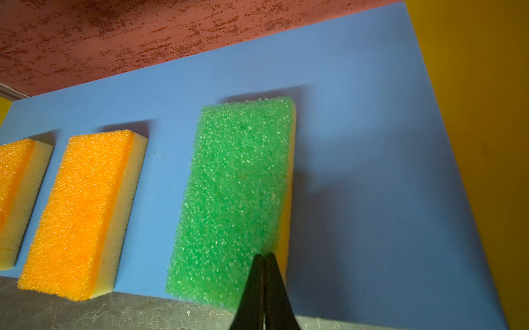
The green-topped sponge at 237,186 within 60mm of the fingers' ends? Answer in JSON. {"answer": true}
